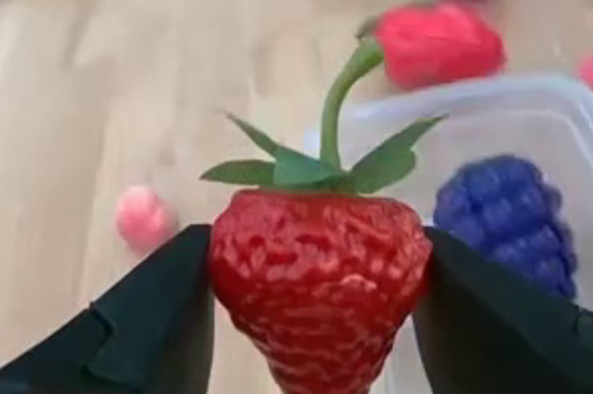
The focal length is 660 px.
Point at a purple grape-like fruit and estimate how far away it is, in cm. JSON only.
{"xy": [494, 203], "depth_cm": 24.8}
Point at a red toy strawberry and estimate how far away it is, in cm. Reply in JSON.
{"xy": [320, 251], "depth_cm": 8.8}
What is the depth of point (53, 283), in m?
0.341
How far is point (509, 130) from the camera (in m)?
0.290
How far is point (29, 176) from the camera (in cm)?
40.5
